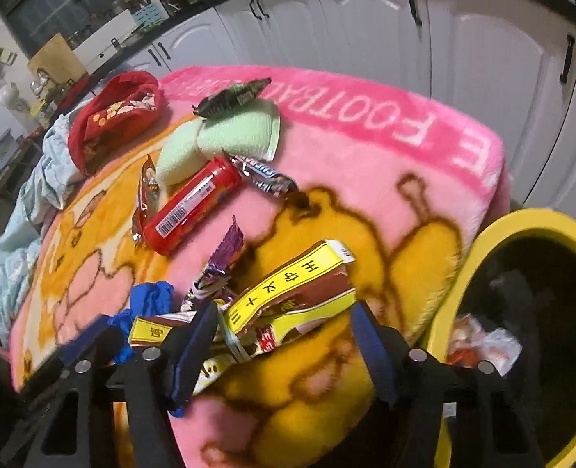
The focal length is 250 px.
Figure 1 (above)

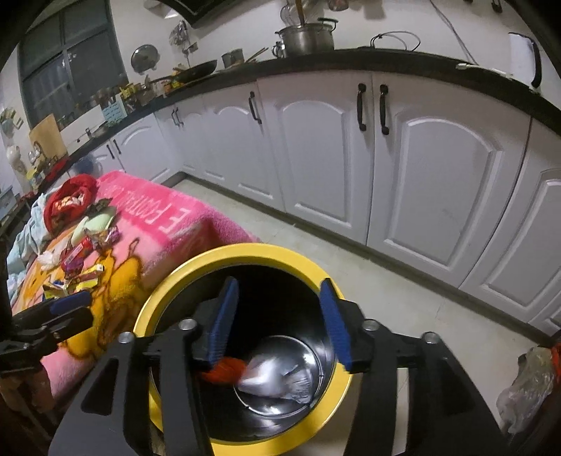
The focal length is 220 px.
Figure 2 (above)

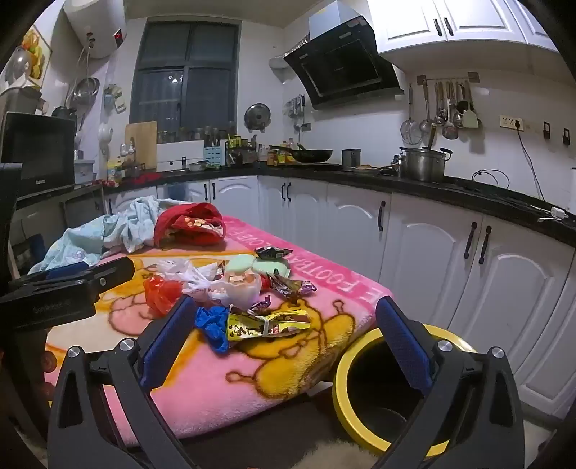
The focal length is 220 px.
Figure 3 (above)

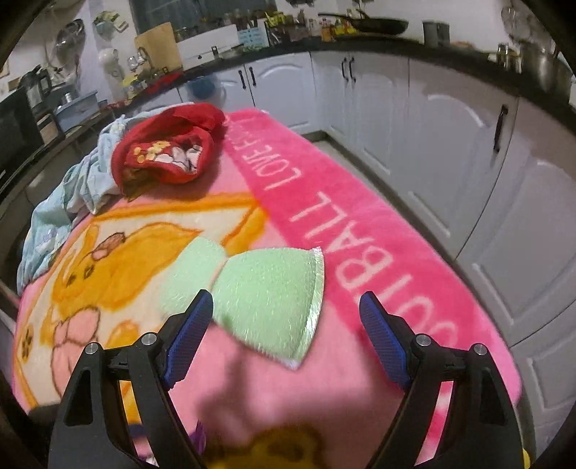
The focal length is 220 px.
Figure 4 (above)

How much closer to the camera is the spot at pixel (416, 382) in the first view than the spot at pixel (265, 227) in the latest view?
16.5 centimetres
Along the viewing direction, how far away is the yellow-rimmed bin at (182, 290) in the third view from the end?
28.2 centimetres
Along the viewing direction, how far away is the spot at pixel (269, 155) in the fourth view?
33.1 centimetres
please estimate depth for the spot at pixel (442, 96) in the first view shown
54.0 centimetres
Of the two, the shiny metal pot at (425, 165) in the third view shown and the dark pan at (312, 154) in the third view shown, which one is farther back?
the dark pan
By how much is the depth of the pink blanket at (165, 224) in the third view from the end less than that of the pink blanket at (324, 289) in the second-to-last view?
11.6 centimetres
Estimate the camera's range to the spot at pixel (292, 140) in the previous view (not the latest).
211.4 centimetres
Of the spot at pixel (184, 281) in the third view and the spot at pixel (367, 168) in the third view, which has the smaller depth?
the spot at pixel (184, 281) in the third view
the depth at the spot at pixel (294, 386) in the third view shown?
23.1 centimetres
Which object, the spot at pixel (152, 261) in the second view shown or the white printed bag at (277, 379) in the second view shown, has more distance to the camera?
the white printed bag at (277, 379) in the second view shown
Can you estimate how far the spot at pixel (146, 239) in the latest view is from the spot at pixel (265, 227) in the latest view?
16.3 centimetres
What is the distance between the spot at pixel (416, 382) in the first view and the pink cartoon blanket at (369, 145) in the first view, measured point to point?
17.3 centimetres
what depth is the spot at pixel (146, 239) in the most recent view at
24.8 centimetres
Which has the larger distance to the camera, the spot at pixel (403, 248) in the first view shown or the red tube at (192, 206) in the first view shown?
the red tube at (192, 206) in the first view shown
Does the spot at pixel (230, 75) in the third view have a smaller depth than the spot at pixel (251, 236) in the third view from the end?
no
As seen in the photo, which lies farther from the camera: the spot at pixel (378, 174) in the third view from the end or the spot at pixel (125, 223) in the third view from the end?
the spot at pixel (378, 174) in the third view from the end
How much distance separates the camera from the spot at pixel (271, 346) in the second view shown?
38.2 centimetres
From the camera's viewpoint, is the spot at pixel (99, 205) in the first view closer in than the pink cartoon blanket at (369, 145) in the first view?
no
